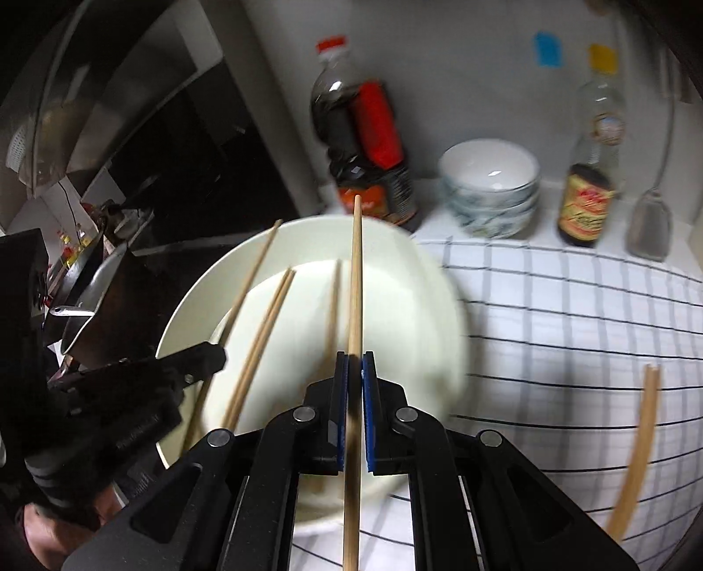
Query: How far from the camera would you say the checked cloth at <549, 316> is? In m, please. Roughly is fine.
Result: 0.22 m
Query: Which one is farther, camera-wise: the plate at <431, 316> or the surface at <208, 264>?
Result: the surface at <208, 264>
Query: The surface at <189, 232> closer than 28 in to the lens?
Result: yes
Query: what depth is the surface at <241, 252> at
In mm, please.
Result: 295 mm
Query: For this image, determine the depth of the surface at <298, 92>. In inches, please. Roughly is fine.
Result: 12 in
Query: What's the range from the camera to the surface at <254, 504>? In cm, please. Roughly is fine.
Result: 4 cm
